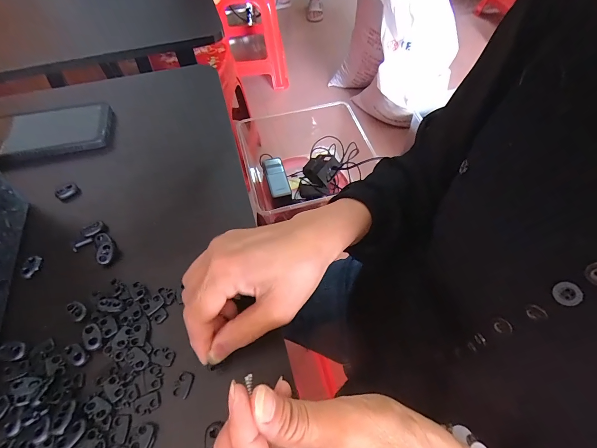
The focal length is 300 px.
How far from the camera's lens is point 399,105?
1.250 meters

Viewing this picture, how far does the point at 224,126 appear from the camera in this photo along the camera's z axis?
66.1 centimetres

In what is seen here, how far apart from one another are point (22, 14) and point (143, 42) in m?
0.486

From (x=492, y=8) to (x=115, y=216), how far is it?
2692 millimetres

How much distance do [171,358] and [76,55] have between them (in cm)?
139.5

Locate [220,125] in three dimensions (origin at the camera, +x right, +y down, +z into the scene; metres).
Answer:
(-0.170, -0.214, 0.652)

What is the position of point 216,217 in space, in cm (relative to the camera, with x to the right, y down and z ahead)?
(-23.9, -2.0, 87.5)

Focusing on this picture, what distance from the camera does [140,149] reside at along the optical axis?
614 mm

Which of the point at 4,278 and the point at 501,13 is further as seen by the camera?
the point at 501,13

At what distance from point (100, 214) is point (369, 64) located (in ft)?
4.603

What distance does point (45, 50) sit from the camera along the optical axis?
1.064 meters

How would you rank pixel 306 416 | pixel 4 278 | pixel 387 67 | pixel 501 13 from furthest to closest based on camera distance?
pixel 501 13 > pixel 387 67 > pixel 4 278 > pixel 306 416

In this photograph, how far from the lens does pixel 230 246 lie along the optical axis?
20.7 centimetres

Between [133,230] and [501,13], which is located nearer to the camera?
[133,230]

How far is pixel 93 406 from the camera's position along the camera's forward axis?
0.712ft

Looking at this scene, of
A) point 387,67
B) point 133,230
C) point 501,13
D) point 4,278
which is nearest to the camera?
point 4,278

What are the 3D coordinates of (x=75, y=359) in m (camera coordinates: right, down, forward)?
(-0.174, 0.105, 0.234)

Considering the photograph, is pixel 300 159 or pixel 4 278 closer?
pixel 4 278

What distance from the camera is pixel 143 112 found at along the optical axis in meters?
0.527

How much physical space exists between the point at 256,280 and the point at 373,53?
1613 millimetres

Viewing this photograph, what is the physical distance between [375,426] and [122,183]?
693mm

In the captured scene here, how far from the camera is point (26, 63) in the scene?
111.0cm

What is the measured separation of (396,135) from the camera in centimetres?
157.9
